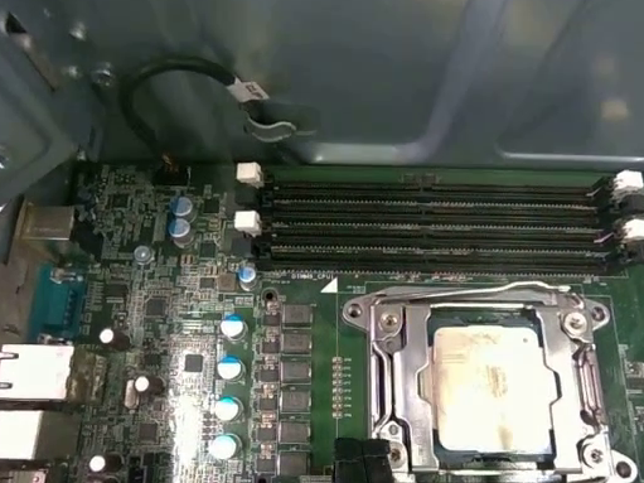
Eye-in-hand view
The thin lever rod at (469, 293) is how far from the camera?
About 7.4 in from the camera.

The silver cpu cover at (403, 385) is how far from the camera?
About 6.8 in from the camera.

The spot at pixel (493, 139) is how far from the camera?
About 7.8 in from the camera.

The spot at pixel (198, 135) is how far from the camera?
About 7.7 in from the camera.

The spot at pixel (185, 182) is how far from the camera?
About 8.2 in from the camera.

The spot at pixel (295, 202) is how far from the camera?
About 8.0 in from the camera.

